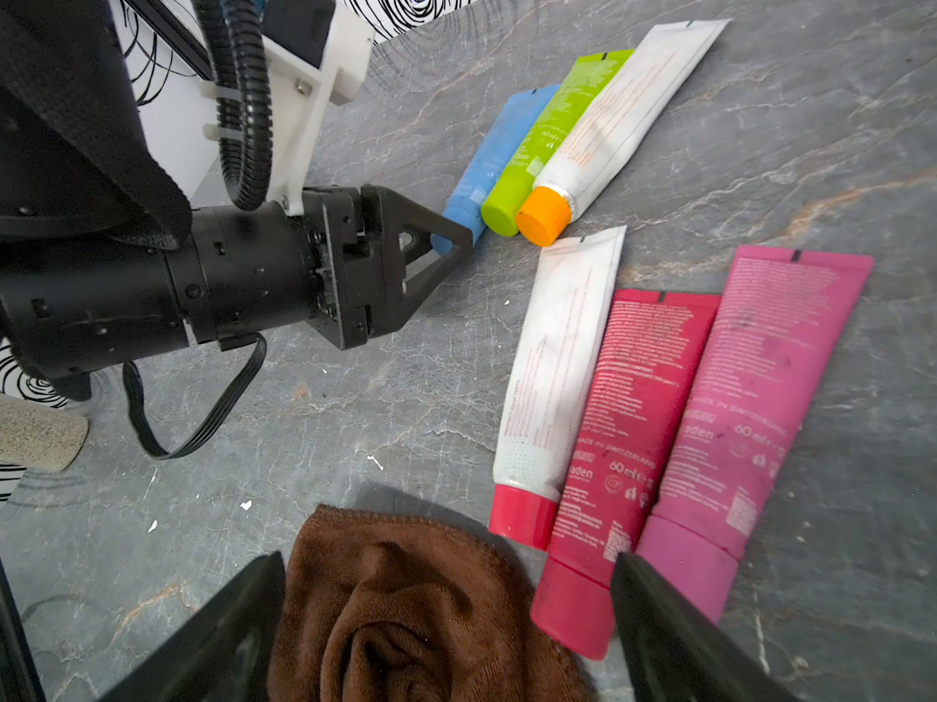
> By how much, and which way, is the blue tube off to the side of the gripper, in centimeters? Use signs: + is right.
5.3
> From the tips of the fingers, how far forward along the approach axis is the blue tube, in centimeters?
27.6
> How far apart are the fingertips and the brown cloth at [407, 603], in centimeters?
10.4
